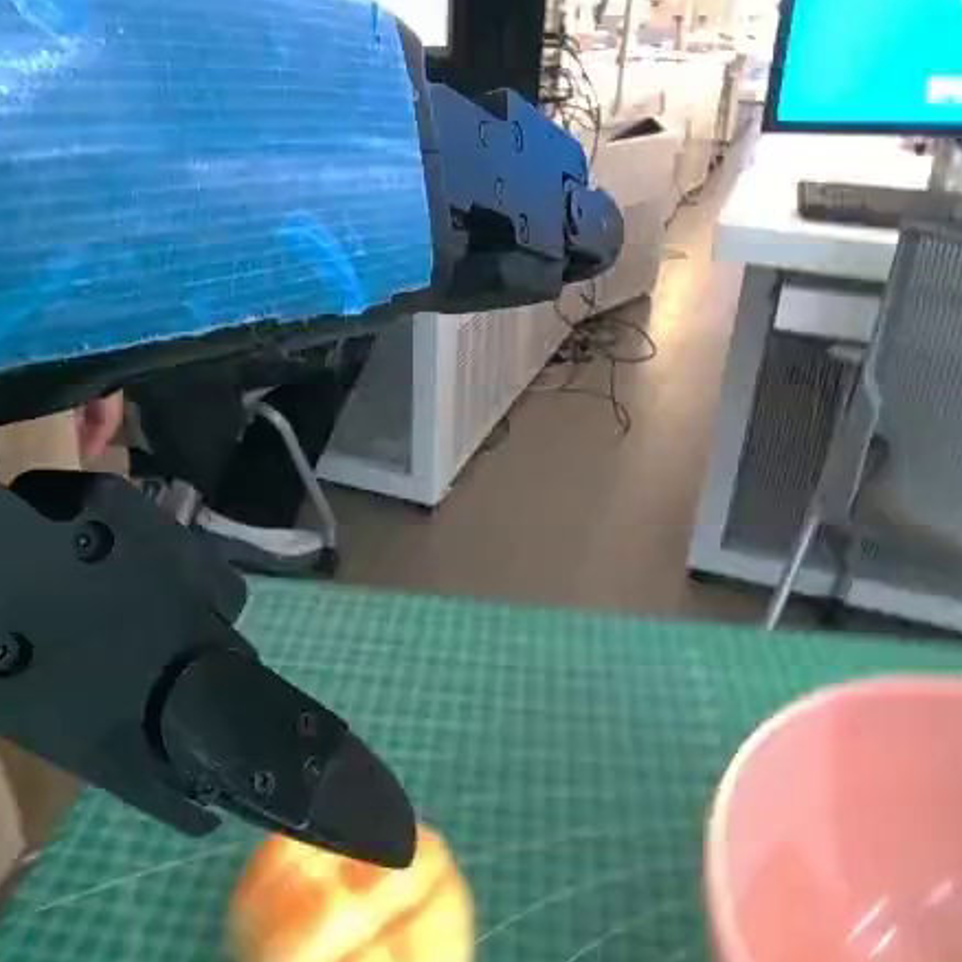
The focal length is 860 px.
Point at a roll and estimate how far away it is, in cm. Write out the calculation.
Location: (352, 914)
Edges: (231, 903), (471, 903)
Size in pixels = 471 - 231 = 240 px
Real size ≈ 7.5 cm
Distance from the camera = focal length × real size / size in pixels = 860 × 7.5 / 240 = 26.9 cm
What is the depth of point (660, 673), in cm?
42.0
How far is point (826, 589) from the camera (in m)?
1.576
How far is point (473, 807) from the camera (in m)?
0.343
